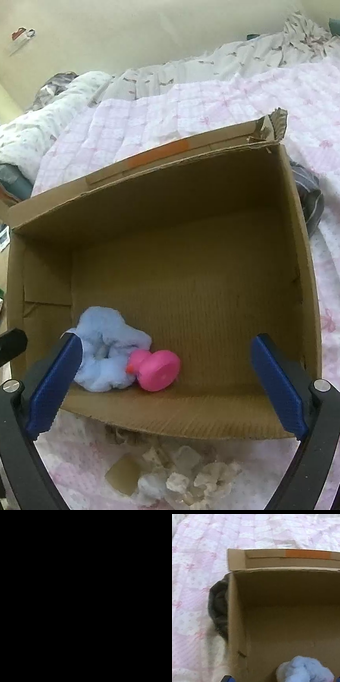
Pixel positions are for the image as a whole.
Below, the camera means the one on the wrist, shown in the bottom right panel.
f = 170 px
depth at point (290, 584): 0.21 m
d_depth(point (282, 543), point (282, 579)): 0.33 m
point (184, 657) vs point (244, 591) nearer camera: point (244, 591)
